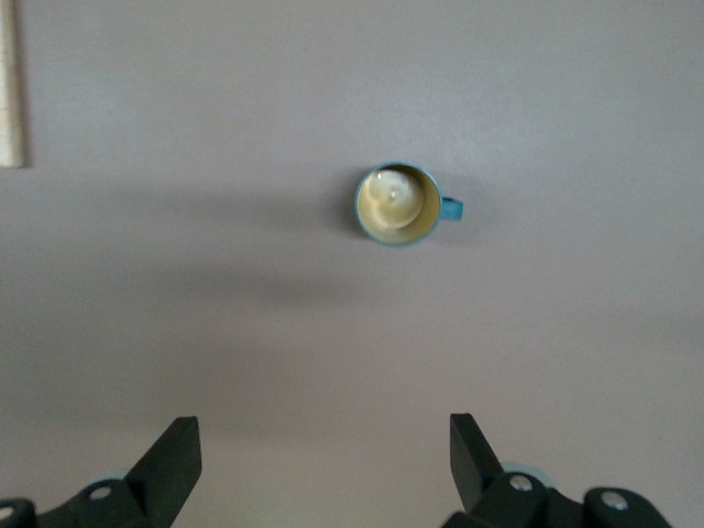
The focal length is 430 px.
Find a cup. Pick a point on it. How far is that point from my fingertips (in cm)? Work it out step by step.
Where the fingertips would meet: at (326, 420), depth ≈ 16.4 cm
Cup: at (402, 204), depth ≈ 49.6 cm
Ahead = object depth − fingertip depth = 49.6 − 16.4 = 33.2 cm
Right of the fingertips ≈ 6.6 cm
Down from the fingertips ≈ -13.1 cm
Straight-line distance = √(ahead² + right² + down²) = √(33.2² + 6.6² + (-13.1)²) = 36.3 cm
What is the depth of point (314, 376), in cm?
54.8
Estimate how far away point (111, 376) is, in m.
0.559
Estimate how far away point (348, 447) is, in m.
0.569
